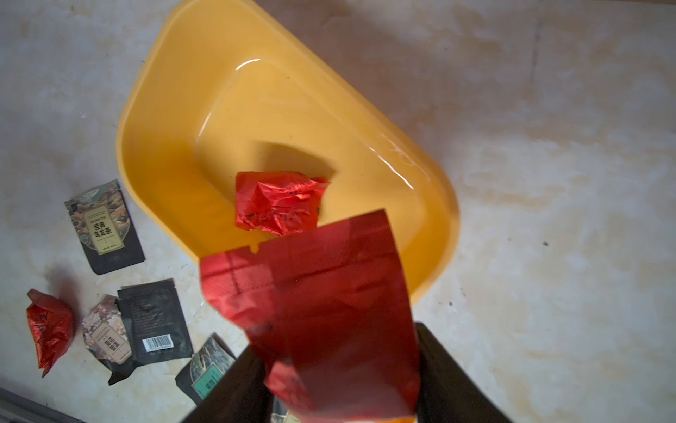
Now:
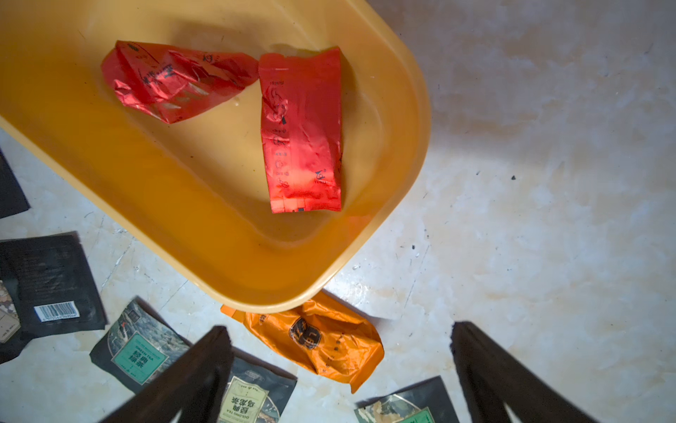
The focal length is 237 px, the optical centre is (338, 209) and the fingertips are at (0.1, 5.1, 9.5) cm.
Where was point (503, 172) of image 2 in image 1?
[535, 239]
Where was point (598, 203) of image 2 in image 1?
[638, 269]
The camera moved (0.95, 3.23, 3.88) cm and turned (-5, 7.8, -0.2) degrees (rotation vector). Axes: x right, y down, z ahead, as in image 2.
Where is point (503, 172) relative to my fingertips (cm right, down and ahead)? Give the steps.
In image 1: (535, 239)
Lens distortion: small, but non-square pixels can throw off triangulation
Estimated depth ≈ 18.5 cm
Right of the camera ≈ 12.9 cm
Down from the camera ≈ -2.7 cm
From the fingertips = (right, down, depth) - fingertips = (12.9, -2.7, 18.5) - (0.1, 5.1, 9.5) = (12.8, -7.8, 9.0) cm
Would closing now pinch that exact spot? no
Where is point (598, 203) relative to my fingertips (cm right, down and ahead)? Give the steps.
In image 1: (638, 269)
Lens distortion: small, but non-square pixels can throw off triangulation
Estimated depth ≈ 18.7 cm
Right of the camera = (x - centre x) · depth / focal length = (598 - 338) · 18.7 / 237 = 20.5 cm
Down from the camera = (y - centre y) · depth / focal length = (203 - 209) · 18.7 / 237 = -0.5 cm
From the fingertips = (right, down, depth) - fingertips = (20.5, -0.5, 18.7) - (0.1, 5.1, 9.5) = (20.4, -5.6, 9.2) cm
Would closing now pinch that exact spot? no
